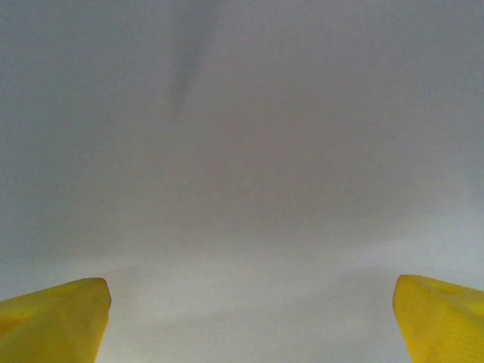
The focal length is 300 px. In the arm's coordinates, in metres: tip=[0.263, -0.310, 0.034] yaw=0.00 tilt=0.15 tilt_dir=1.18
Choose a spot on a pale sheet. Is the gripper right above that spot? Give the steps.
Pale sheet: at (242, 167)
Where the gripper would land: (247, 260)
Error right in the picture: about -0.002 m
Error up in the picture: about 0.036 m
Picture right, in the arm's axes = (cos(yaw), sin(yaw)) = (cos(0.00), sin(0.00)) = (1.000, 0.000)
Picture up, in the arm's axes = (-sin(yaw), cos(yaw)) = (0.000, 1.000)
Move = error right * picture right + error up * picture up = -0.002 * (1.000, 0.000) + 0.036 * (0.000, 1.000) = (-0.002, 0.036) m
New position = tip + move = (0.263, -0.310) + (-0.002, 0.036) = (0.261, -0.274) m
Length of the move = sqrt((-0.002)^2 + 0.036^2) = 0.036 m
Lined up (within 0.02 m)? 0.036 >= 0.02, so no
